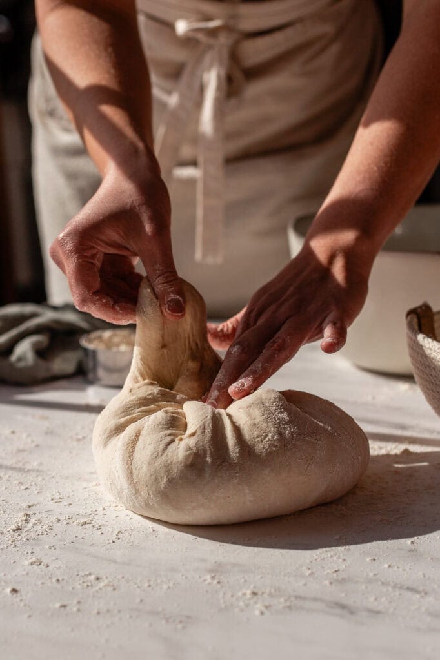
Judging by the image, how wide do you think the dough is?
0.22 m.

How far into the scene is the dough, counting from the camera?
1.01 m.

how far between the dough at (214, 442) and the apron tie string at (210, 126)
0.59 m.

